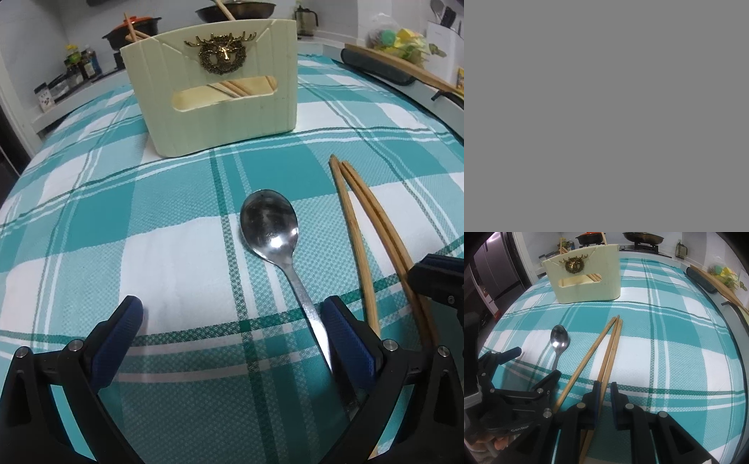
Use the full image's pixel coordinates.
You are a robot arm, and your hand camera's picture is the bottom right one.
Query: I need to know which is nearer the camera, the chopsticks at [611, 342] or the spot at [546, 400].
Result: spot at [546, 400]
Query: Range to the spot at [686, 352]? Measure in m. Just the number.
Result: 0.14
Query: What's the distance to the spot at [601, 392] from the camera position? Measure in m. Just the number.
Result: 0.12
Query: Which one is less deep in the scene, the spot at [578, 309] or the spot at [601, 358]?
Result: spot at [601, 358]
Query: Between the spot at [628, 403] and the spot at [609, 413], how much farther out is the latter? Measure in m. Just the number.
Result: 0.03
